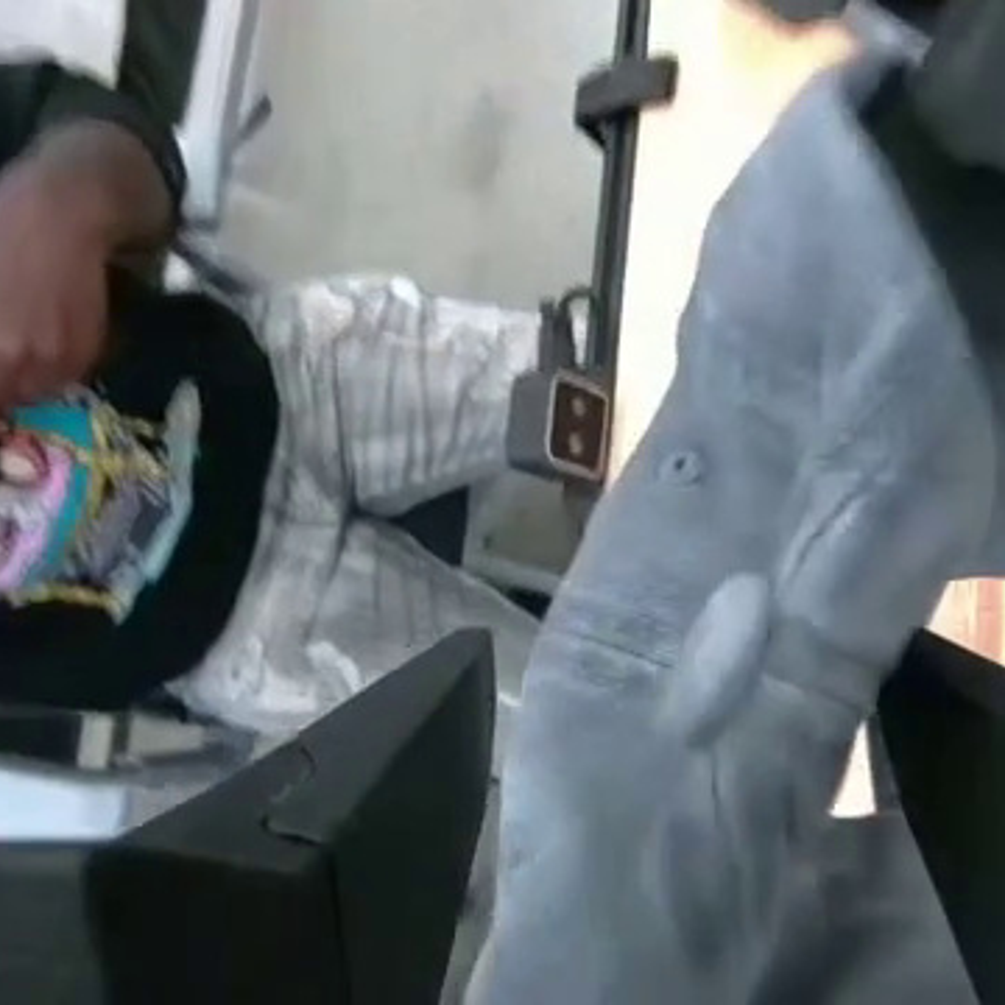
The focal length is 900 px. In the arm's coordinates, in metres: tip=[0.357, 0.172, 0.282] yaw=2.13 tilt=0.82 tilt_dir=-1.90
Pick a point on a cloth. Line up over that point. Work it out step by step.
Cloth: at (939, 417)
Spot straight below the gripper: (680, 660)
Error right in the picture ≈ 0.035 m
Error up in the picture ≈ 0.022 m
Picture right, in the arm's axes = (cos(yaw), sin(yaw)) = (cos(2.13), sin(2.13)) = (-0.531, 0.848)
Picture up, in the arm's axes = (-sin(yaw), cos(yaw)) = (-0.848, -0.531)
Move = error right * picture right + error up * picture up = 0.035 * (-0.531, 0.848) + 0.022 * (-0.848, -0.531) = (-0.037, 0.018) m
Target = tip + move = (0.357, 0.172) + (-0.037, 0.018) = (0.320, 0.190) m
Length of the move = sqrt((-0.037)^2 + 0.018^2) = 0.041 m
Already lined up (within 0.02 m)? 0.041 >= 0.02, so no
